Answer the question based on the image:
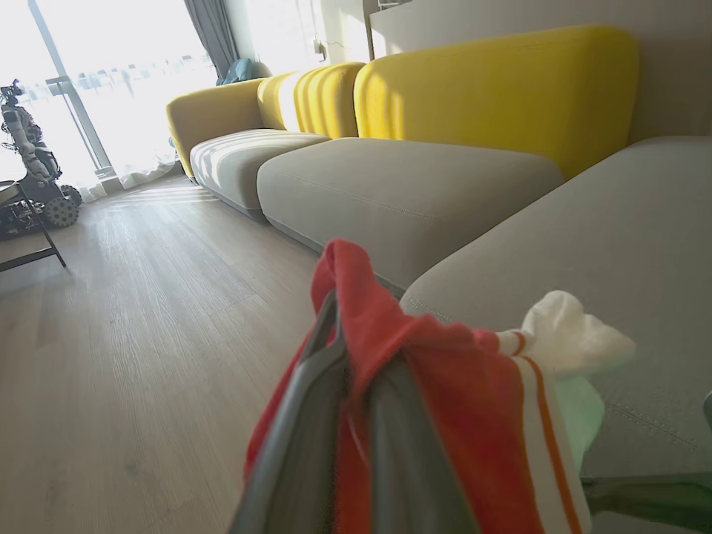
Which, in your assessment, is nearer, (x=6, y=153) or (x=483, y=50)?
(x=483, y=50)

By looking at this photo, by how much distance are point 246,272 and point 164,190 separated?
2.115 m

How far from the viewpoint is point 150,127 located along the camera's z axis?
11.107ft

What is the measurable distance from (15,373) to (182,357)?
64.1 cm

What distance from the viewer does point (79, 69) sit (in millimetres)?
2967

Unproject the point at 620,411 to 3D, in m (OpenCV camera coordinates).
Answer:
(0.283, 0.156, 0.378)

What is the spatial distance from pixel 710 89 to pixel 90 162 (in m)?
4.129

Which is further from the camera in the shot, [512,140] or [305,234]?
[305,234]

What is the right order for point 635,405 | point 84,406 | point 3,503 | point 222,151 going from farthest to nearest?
point 222,151
point 84,406
point 3,503
point 635,405

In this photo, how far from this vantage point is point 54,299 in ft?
5.407

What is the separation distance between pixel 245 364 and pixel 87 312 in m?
0.907

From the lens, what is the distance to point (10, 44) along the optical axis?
2.674 metres

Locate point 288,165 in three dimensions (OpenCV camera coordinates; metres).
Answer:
(-0.278, -0.421, 1.489)

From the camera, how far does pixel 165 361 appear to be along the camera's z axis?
1.124 metres

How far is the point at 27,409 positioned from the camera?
1.043 metres

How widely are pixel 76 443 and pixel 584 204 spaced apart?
130.7 centimetres

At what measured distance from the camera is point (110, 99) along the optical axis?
315.3 centimetres

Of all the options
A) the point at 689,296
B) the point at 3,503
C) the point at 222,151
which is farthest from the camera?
the point at 222,151

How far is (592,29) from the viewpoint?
987 mm

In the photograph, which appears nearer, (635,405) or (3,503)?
(635,405)

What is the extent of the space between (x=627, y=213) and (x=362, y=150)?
99.5 cm

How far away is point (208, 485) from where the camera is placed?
0.749 metres

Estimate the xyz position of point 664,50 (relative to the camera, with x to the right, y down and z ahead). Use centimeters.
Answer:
(91.3, -64.2, 99.6)
